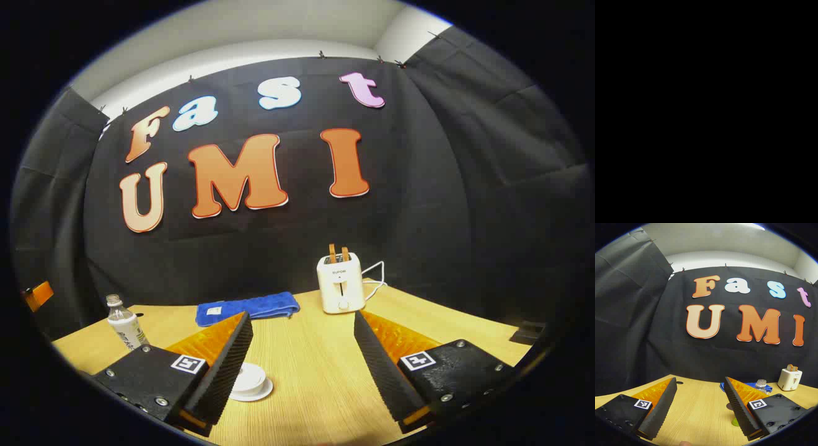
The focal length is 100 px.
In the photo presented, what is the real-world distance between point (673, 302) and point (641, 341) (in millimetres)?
504

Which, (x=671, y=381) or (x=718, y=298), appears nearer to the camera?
(x=671, y=381)

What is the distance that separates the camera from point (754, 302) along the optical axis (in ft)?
2.441

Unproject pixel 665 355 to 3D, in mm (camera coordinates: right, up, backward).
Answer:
(-343, -205, -776)

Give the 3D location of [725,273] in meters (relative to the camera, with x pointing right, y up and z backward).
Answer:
(0.208, 0.725, -0.852)

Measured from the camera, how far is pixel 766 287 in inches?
29.28

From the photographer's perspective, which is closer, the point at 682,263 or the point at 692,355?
the point at 692,355

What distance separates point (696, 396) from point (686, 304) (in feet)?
2.681

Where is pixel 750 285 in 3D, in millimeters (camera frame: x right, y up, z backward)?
(424, 538, -778)

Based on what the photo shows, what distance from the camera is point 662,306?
86.4 cm

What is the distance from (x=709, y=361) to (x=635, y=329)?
666 mm

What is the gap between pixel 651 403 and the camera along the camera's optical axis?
60mm

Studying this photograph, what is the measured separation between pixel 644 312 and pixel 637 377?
0.657 meters

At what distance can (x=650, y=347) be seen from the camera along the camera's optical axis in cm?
79.0

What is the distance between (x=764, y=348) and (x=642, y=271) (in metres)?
1.294

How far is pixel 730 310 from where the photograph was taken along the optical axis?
771 millimetres

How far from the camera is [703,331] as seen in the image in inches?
30.66

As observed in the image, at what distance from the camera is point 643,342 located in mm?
752

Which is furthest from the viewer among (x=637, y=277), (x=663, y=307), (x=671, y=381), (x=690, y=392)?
(x=663, y=307)

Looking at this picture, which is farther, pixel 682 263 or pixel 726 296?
pixel 682 263

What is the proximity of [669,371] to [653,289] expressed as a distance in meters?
0.906

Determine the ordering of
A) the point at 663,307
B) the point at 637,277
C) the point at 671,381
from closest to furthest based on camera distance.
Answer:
1. the point at 671,381
2. the point at 637,277
3. the point at 663,307

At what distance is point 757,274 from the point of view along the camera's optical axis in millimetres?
783
